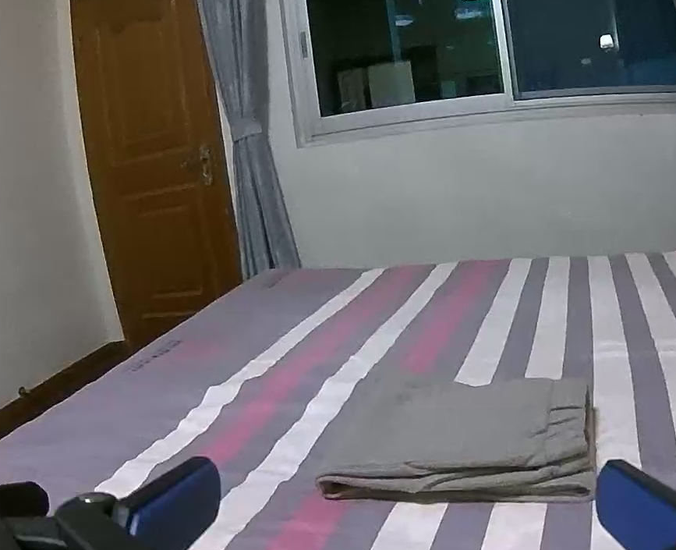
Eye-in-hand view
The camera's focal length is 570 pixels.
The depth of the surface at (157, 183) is 2.53 m.
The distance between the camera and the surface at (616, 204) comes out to 1.95 m.
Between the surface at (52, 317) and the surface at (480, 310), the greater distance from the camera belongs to the surface at (52, 317).
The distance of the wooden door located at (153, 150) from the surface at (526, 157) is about 1.61 m.
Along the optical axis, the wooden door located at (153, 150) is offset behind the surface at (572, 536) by 2.05 m.
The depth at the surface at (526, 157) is 2.03 m.
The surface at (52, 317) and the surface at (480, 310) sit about 2.17 m from each other.
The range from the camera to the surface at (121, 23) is 2.41 m.
